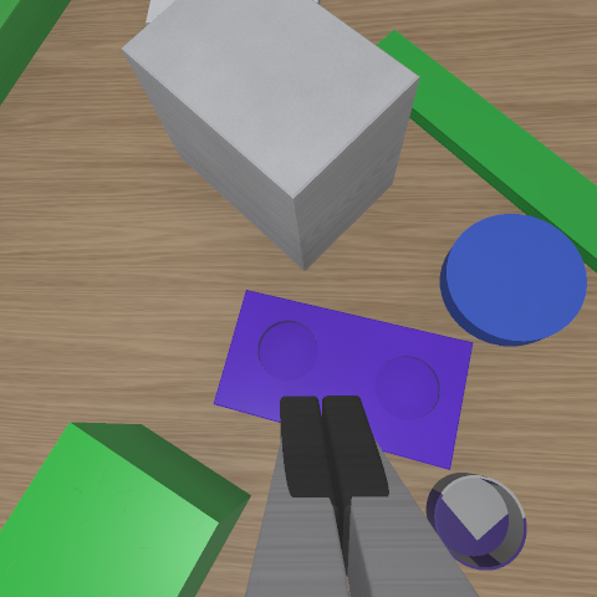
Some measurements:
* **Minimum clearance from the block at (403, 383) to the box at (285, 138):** 2.1 cm
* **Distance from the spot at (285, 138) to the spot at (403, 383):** 10.7 cm
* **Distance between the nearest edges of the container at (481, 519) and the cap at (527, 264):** 5.7 cm
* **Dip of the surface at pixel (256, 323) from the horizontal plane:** 0 degrees
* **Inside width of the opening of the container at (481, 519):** 3.2 cm
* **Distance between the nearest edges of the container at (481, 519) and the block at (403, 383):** 0.5 cm
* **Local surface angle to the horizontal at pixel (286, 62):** 0 degrees
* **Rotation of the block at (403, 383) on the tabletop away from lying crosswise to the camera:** 14 degrees
